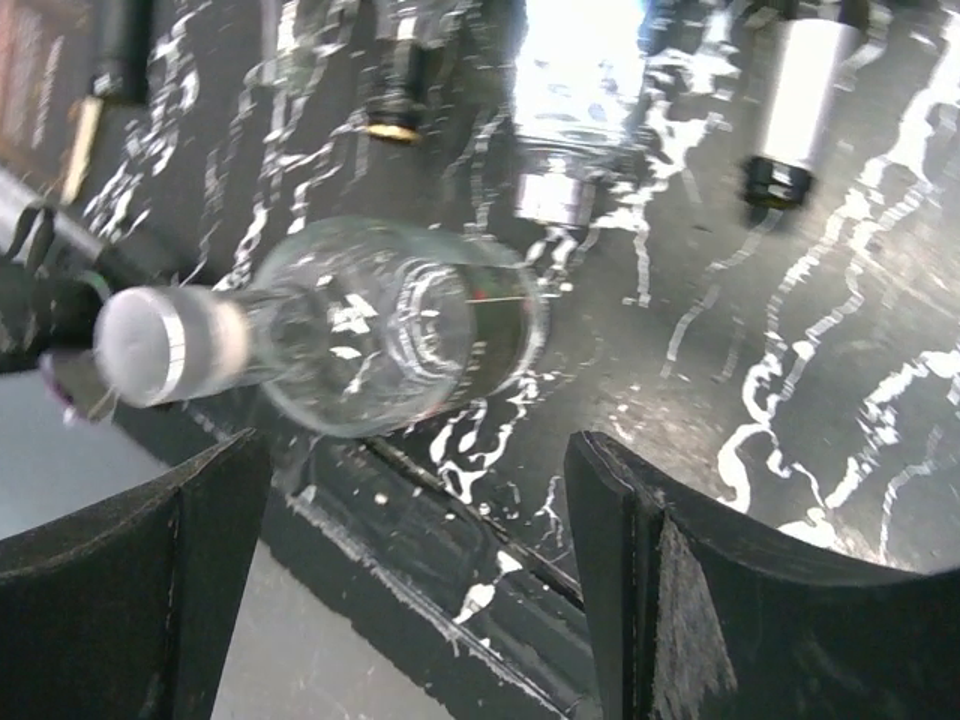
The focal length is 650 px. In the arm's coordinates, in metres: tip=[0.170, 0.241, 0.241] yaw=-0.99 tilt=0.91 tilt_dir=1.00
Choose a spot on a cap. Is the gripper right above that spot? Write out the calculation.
Cap: pixel (171, 330)
Where the gripper would land: (628, 372)
Offset right in the picture ≈ -0.073 m
Offset up in the picture ≈ 0.026 m
Picture right, in the arm's axes = (cos(yaw), sin(yaw)) = (cos(-0.99), sin(-0.99)) = (0.549, -0.836)
Picture up, in the arm's axes = (-sin(yaw), cos(yaw)) = (0.836, 0.549)
Move = offset right × picture right + offset up × picture up = -0.073 × (0.549, -0.836) + 0.026 × (0.836, 0.549) = (-0.018, 0.075) m
New position = tip + move = (0.170, 0.241) + (-0.018, 0.075) = (0.152, 0.316) m
Distance to move = √((-0.018)² + 0.075²) = 0.077 m
Lined up (within 0.02 m)? 0.077 ≥ 0.02, so no
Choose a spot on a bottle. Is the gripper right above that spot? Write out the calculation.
Bottle: pixel (383, 326)
Where the gripper would land: (628, 372)
Offset right in the picture ≈ -0.055 m
Offset up in the picture ≈ 0.027 m
Picture right, in the arm's axes = (cos(yaw), sin(yaw)) = (cos(-0.99), sin(-0.99)) = (0.549, -0.836)
Picture up, in the arm's axes = (-sin(yaw), cos(yaw)) = (0.836, 0.549)
Move = offset right × picture right + offset up × picture up = -0.055 × (0.549, -0.836) + 0.027 × (0.836, 0.549) = (-0.008, 0.061) m
New position = tip + move = (0.170, 0.241) + (-0.008, 0.061) = (0.162, 0.302) m
Distance to move = √((-0.008)² + 0.061²) = 0.062 m
Lined up (within 0.02 m)? 0.062 ≥ 0.02, so no
